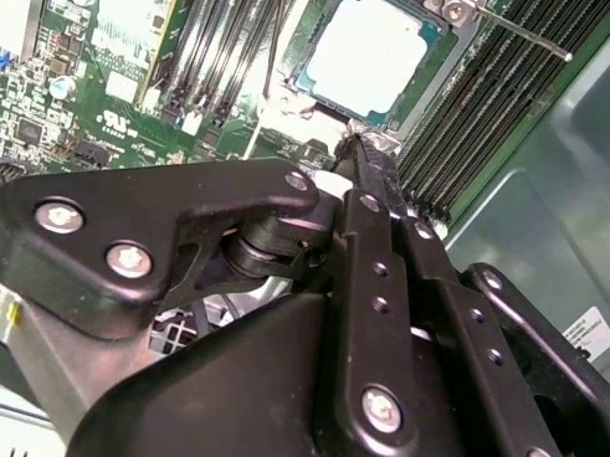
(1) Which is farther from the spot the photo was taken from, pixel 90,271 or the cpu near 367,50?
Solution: The cpu near 367,50.
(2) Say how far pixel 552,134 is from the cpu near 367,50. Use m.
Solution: 0.097 meters.
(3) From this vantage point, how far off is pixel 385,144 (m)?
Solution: 0.244 meters.
